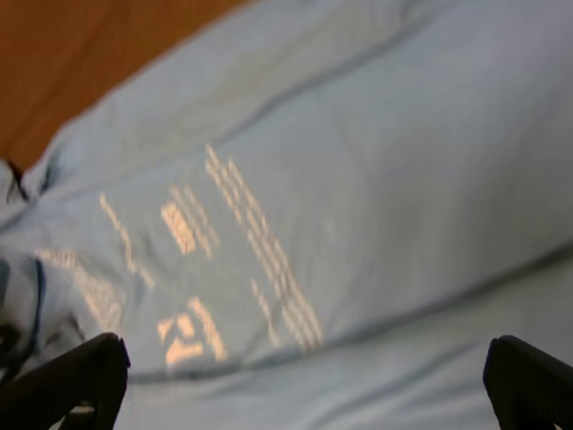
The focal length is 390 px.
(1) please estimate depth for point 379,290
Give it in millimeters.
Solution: Point 379,290 sits about 260 mm away.
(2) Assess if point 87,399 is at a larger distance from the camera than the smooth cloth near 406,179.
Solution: no
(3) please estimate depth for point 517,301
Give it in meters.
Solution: Point 517,301 sits about 0.225 m away.
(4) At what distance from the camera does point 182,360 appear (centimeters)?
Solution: Its depth is about 34.9 cm.
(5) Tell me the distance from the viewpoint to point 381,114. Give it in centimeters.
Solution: Point 381,114 sits about 23.8 cm away.
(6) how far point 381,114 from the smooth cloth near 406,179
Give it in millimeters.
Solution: Around 44 mm, point to point.
